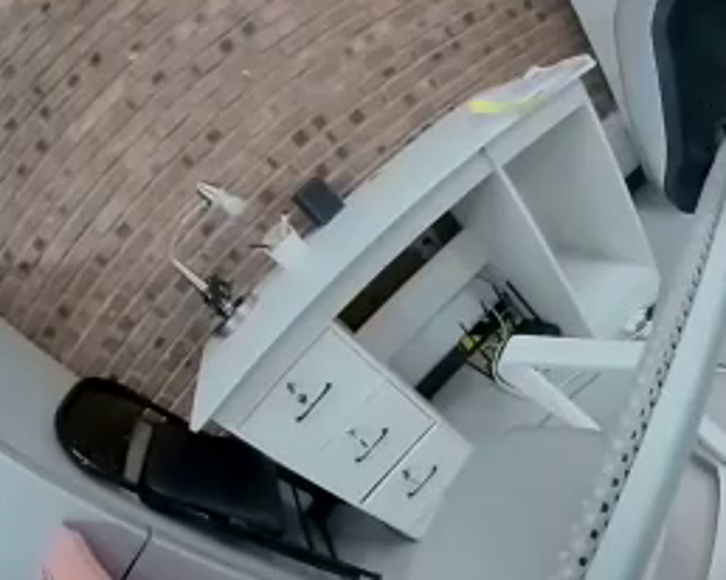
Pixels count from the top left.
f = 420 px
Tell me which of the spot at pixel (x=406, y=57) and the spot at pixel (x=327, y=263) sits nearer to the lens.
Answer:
spot at pixel (x=327, y=263)
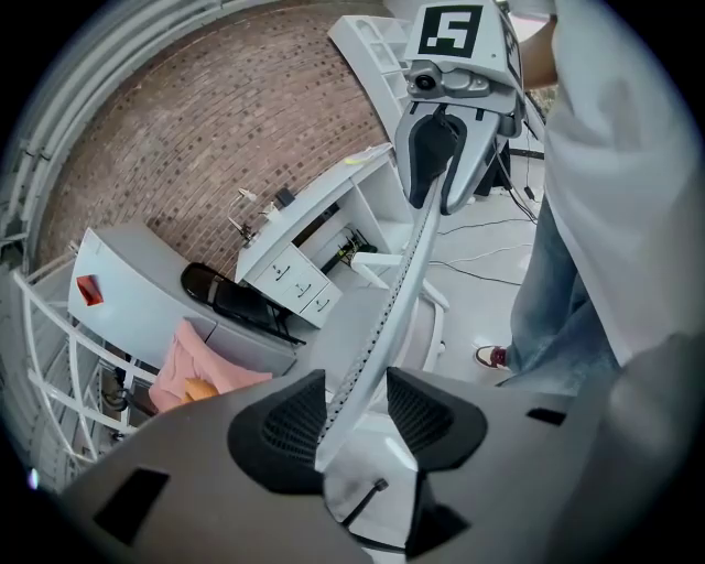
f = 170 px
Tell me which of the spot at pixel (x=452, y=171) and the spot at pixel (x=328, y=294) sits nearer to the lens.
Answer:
spot at pixel (x=452, y=171)
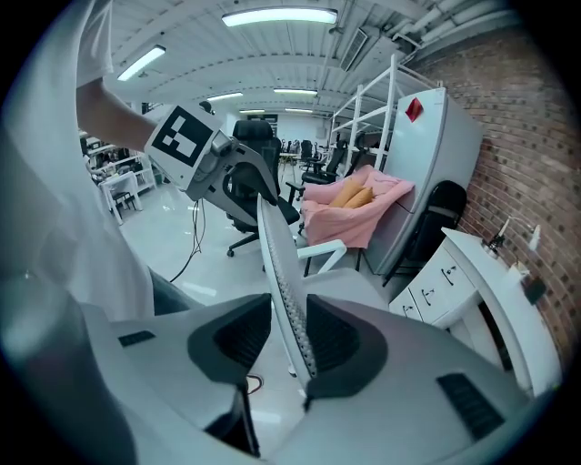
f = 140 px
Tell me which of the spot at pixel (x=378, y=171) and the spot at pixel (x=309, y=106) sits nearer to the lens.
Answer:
spot at pixel (x=378, y=171)
